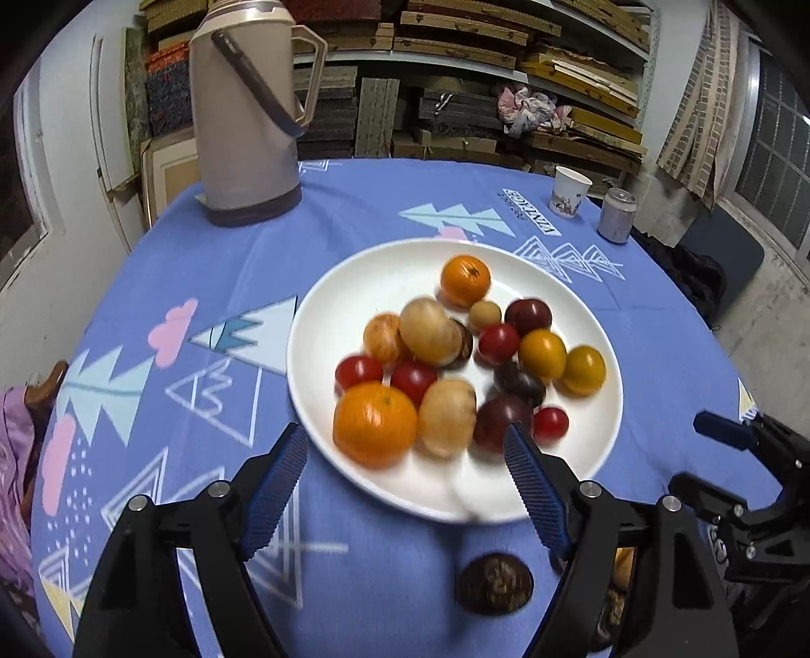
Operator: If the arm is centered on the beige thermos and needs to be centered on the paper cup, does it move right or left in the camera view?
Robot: right
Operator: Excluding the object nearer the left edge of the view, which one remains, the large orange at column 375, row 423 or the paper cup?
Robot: the paper cup
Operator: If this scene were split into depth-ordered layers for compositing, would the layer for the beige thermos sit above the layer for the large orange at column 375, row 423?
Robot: no
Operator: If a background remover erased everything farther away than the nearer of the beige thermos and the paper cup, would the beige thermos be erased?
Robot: no
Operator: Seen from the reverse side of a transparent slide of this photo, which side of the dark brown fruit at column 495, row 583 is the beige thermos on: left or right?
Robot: right
